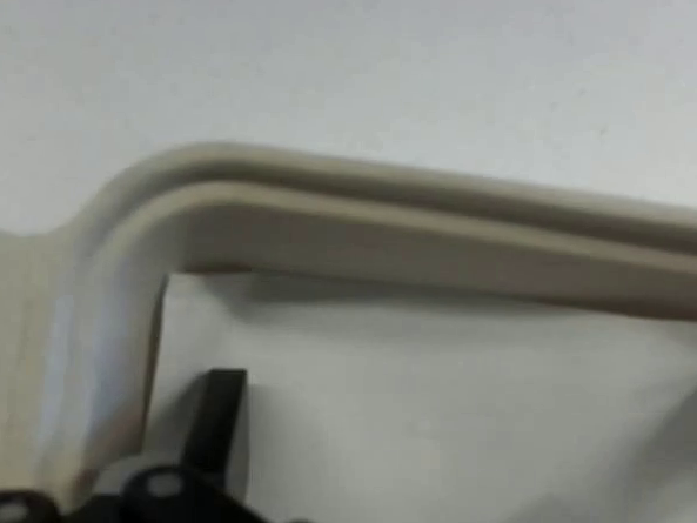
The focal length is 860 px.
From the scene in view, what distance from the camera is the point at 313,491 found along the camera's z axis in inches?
6.46

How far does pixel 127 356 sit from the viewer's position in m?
0.14

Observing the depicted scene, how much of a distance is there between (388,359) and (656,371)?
50 millimetres

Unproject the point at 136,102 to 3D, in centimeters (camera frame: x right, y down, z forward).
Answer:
(-4.0, -3.0, 16.4)

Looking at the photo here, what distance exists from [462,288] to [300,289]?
2.9cm

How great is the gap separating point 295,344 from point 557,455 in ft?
0.18

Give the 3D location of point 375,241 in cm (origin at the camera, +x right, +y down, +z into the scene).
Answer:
(0.4, -0.3, 13.7)

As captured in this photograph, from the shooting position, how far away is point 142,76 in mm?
164

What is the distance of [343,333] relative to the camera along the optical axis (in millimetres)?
162

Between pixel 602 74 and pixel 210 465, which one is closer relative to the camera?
pixel 210 465

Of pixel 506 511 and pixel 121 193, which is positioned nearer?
pixel 121 193

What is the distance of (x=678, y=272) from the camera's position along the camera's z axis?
5.29 inches

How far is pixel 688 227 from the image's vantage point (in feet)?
0.42

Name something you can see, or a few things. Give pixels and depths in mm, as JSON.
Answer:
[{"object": "flat white tissue", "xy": [474, 438], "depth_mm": 166}]

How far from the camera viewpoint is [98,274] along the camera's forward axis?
0.414 ft

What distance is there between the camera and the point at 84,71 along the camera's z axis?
0.16m

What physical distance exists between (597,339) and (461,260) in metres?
0.04
